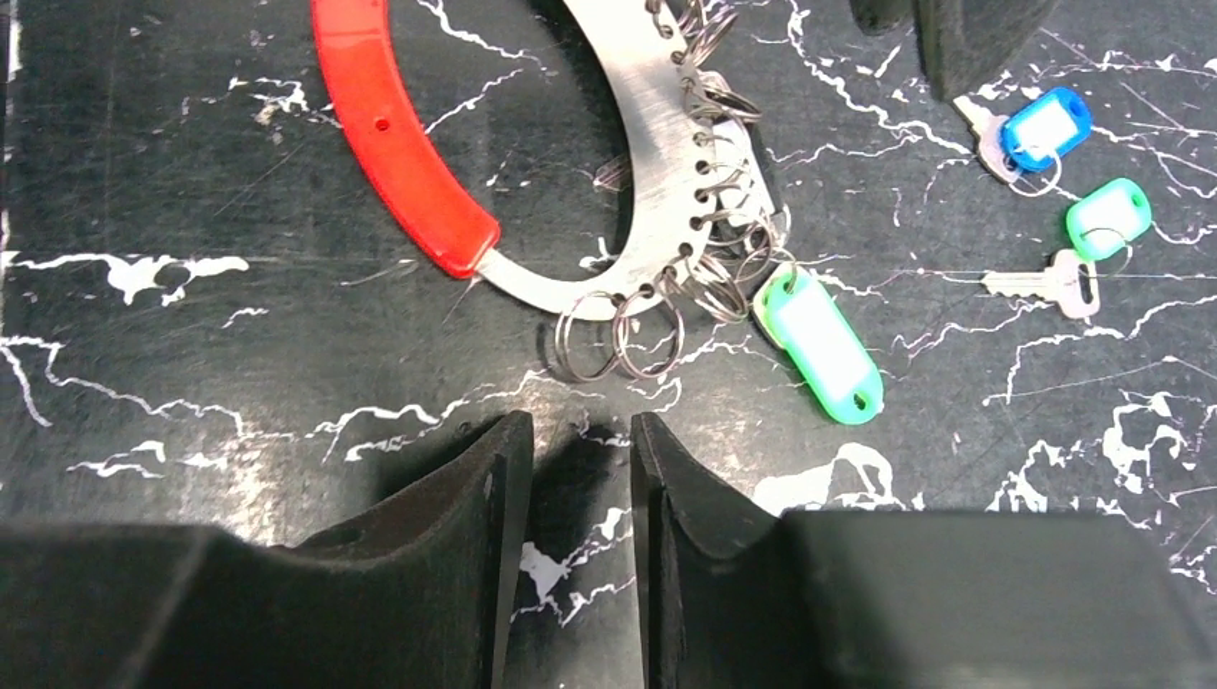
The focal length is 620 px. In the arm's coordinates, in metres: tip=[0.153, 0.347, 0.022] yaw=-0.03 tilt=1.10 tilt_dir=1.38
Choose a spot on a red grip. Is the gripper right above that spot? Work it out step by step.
Red grip: pixel (437, 211)
Where the gripper would land: (568, 427)
Error right in the image ~ -0.035 m
Error up in the image ~ 0.050 m
Image right, in the arm's axes = (cos(yaw), sin(yaw)) = (cos(-0.03), sin(-0.03)) = (1.000, -0.030)
Image up, in the arm's axes = (-sin(yaw), cos(yaw)) = (0.030, 1.000)
Move = error right * image right + error up * image up = -0.035 * (1.000, -0.030) + 0.050 * (0.030, 1.000) = (-0.034, 0.051) m
New position = tip + move = (0.153, 0.347) + (-0.034, 0.051) = (0.119, 0.398) m
Length of the move = sqrt((-0.034)**2 + 0.051**2) = 0.061 m
Lined up (within 0.02 m)? 0.061 >= 0.02, so no
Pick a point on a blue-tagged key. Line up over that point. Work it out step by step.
Blue-tagged key: pixel (1045, 129)
Where the gripper would land: (568, 427)
Error right in the image ~ 0.175 m
Error up in the image ~ 0.108 m
Image right, in the arm's axes = (cos(yaw), sin(yaw)) = (cos(-0.03), sin(-0.03)) = (1.000, -0.030)
Image up, in the arm's axes = (-sin(yaw), cos(yaw)) = (0.030, 1.000)
Move = error right * image right + error up * image up = 0.175 * (1.000, -0.030) + 0.108 * (0.030, 1.000) = (0.178, 0.103) m
New position = tip + move = (0.153, 0.347) + (0.178, 0.103) = (0.331, 0.450) m
Length of the move = sqrt(0.178**2 + 0.103**2) = 0.206 m
Lined up before the move (within 0.02 m)? 0.206 >= 0.02, so no
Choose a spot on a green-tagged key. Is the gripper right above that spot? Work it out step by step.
Green-tagged key: pixel (800, 319)
Where the gripper would land: (568, 427)
Error right in the image ~ 0.064 m
Error up in the image ~ 0.030 m
Image right, in the arm's axes = (cos(yaw), sin(yaw)) = (cos(-0.03), sin(-0.03)) = (1.000, -0.030)
Image up, in the arm's axes = (-sin(yaw), cos(yaw)) = (0.030, 1.000)
Move = error right * image right + error up * image up = 0.064 * (1.000, -0.030) + 0.030 * (0.030, 1.000) = (0.065, 0.028) m
New position = tip + move = (0.153, 0.347) + (0.065, 0.028) = (0.218, 0.375) m
Length of the move = sqrt(0.065**2 + 0.028**2) = 0.071 m
Lined up (within 0.02 m)? 0.071 >= 0.02, so no
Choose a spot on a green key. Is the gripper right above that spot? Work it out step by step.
Green key: pixel (1108, 218)
Where the gripper would land: (568, 427)
Error right in the image ~ 0.202 m
Error up in the image ~ 0.078 m
Image right, in the arm's axes = (cos(yaw), sin(yaw)) = (cos(-0.03), sin(-0.03)) = (1.000, -0.030)
Image up, in the arm's axes = (-sin(yaw), cos(yaw)) = (0.030, 1.000)
Move = error right * image right + error up * image up = 0.202 * (1.000, -0.030) + 0.078 * (0.030, 1.000) = (0.204, 0.072) m
New position = tip + move = (0.153, 0.347) + (0.204, 0.072) = (0.357, 0.419) m
Length of the move = sqrt(0.204**2 + 0.072**2) = 0.216 m
Lined up (within 0.02 m)? 0.216 >= 0.02, so no
